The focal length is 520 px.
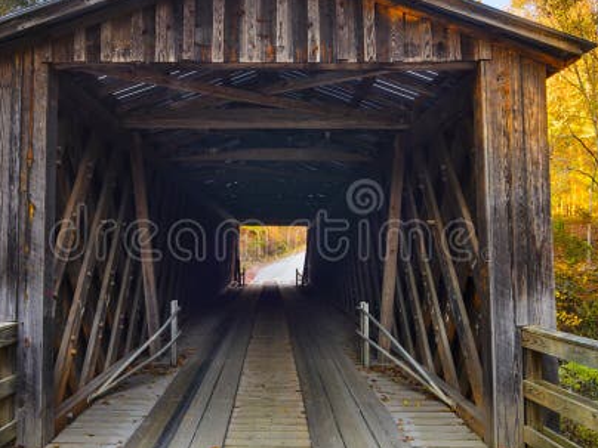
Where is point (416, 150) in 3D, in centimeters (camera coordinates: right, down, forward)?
(142, -91, 641)

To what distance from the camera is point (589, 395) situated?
36.6 feet

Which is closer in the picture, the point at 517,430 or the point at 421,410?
the point at 517,430

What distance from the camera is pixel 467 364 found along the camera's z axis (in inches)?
192

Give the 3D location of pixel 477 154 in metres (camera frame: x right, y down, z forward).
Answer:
(1.44, -0.57, 4.30)

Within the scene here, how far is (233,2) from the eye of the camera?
4.18m

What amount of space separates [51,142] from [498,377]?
3.93 meters

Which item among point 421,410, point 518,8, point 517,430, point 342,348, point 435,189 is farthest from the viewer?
point 518,8

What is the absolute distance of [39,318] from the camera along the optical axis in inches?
152

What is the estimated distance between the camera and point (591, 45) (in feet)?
13.2

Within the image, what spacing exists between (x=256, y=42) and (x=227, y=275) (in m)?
18.4

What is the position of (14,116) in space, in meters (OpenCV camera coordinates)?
(-2.26, -0.86, 3.99)

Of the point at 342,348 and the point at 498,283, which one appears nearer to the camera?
the point at 498,283

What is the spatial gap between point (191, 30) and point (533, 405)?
3.89 m

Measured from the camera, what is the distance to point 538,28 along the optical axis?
401 cm

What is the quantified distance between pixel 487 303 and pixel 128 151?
15.7 ft

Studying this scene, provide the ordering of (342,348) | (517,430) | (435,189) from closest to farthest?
(517,430) → (435,189) → (342,348)

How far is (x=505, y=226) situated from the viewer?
4.15 m

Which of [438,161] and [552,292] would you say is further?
[438,161]

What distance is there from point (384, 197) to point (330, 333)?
9.59 ft

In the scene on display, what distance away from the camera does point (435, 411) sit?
5.01m

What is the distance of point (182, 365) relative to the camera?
6.88 metres

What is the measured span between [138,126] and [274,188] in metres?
7.37
